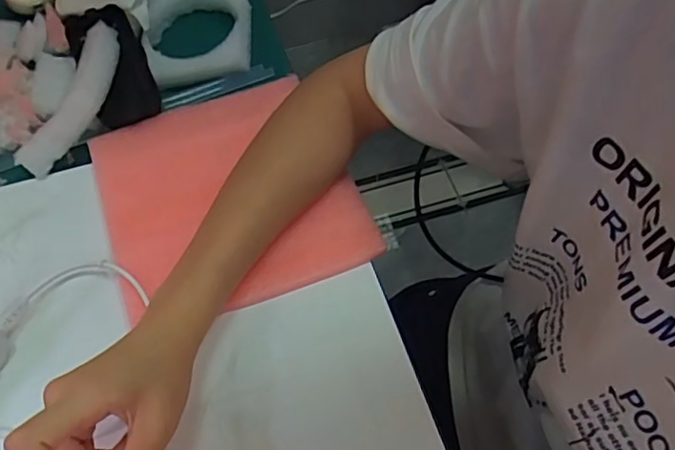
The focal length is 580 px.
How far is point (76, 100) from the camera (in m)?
0.43
